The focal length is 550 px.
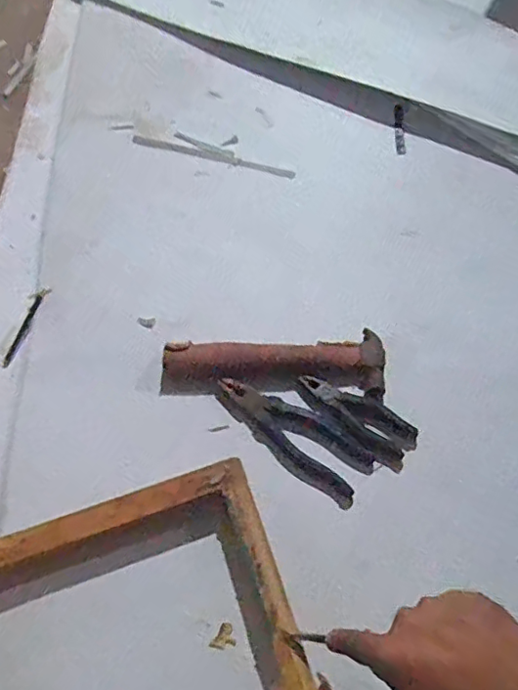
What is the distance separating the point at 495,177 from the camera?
78.2cm

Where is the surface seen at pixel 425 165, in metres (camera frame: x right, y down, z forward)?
(0.243, -0.261, 0.800)

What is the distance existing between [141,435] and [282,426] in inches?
6.63

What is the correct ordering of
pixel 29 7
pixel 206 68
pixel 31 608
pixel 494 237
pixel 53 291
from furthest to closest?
pixel 29 7 → pixel 206 68 → pixel 494 237 → pixel 53 291 → pixel 31 608

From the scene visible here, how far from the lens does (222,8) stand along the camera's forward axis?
97.7 centimetres

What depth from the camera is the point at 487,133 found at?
815 mm

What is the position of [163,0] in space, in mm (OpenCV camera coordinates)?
(-175, -631, 1005)

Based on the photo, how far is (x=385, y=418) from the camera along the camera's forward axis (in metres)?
0.620

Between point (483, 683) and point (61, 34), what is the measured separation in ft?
3.750

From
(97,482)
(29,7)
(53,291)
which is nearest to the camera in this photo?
(97,482)

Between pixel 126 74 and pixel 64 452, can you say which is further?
pixel 126 74

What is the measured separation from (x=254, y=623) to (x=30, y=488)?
0.284m

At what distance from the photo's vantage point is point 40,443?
25.09 inches

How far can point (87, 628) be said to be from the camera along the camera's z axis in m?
0.544

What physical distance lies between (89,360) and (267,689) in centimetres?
41.0

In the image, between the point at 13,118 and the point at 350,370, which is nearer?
the point at 350,370

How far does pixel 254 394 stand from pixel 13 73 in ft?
2.666

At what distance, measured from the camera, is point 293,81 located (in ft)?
2.996

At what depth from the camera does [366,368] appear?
0.636m

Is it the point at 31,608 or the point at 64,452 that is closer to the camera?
the point at 31,608

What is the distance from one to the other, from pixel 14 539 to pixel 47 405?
0.580 feet

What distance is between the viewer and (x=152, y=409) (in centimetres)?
64.7

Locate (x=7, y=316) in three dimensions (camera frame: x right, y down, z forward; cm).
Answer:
(-33.1, -3.8, 72.2)
